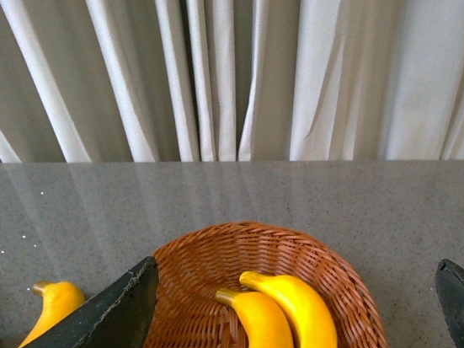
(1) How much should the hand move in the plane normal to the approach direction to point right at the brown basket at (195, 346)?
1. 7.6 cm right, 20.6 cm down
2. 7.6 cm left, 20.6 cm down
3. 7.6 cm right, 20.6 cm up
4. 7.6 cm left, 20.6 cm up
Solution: 2. 7.6 cm left, 20.6 cm down
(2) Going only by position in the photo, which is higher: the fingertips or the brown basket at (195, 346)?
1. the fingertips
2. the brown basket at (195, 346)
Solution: 1. the fingertips
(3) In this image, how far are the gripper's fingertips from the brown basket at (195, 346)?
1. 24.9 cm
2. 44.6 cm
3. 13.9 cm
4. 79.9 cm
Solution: 1. 24.9 cm
